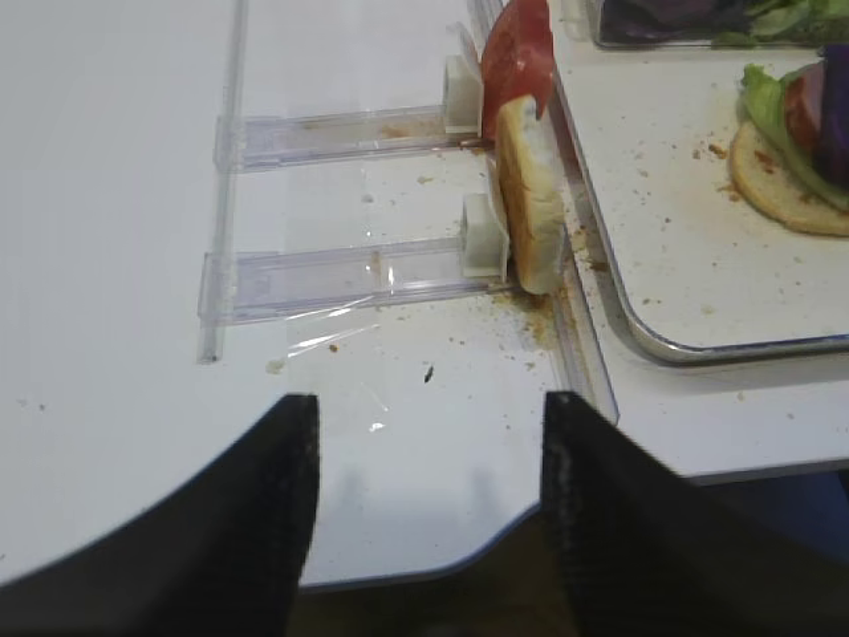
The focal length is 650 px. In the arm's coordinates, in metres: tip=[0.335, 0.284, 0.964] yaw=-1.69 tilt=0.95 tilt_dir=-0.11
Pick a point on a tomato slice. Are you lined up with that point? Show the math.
Tomato slice: pixel (518, 65)
Going straight down, the gripper lands at: (432, 586)
Offset right in the image ~ 0.046 m
Offset up in the image ~ 0.236 m
Image right, in the arm's axes = (cos(yaw), sin(yaw)) = (cos(-1.69), sin(-1.69)) = (-0.119, -0.993)
Image up, in the arm's axes = (-sin(yaw), cos(yaw)) = (0.993, -0.119)
Move = offset right * image right + offset up * image up = 0.046 * (-0.119, -0.993) + 0.236 * (0.993, -0.119) = (0.229, -0.074) m
Goal = tip + move = (0.335, 0.284) + (0.229, -0.074) = (0.564, 0.210) m
Distance to move = sqrt(0.229**2 + (-0.074)**2) = 0.241 m
Lined up (within 0.02 m)? 0.241 >= 0.02, so no
